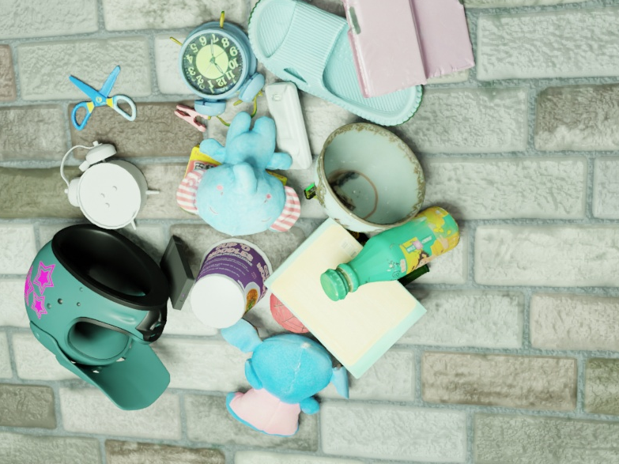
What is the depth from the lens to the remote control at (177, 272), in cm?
112.2
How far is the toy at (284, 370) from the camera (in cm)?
113.7
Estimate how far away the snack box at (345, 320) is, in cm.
105.9
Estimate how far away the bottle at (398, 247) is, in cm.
100.9
